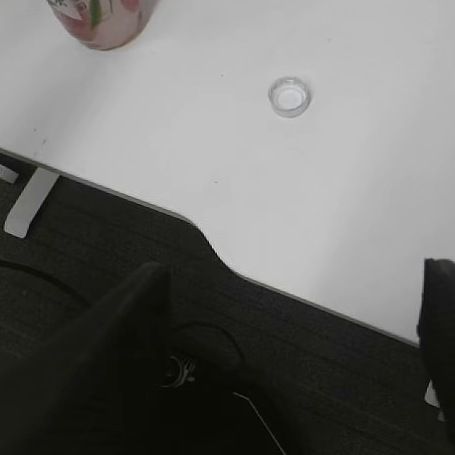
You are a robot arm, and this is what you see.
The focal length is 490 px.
find the forward offset of the bottle from the fingertips along the approach axis
=> 0.29 m
Could you work out how far sideways the hand has to go to line up with the bottle?
=> left by 0.14 m
What vertical offset, in the gripper frame, lies between the bottle and the gripper's approach axis?
=> up by 0.05 m
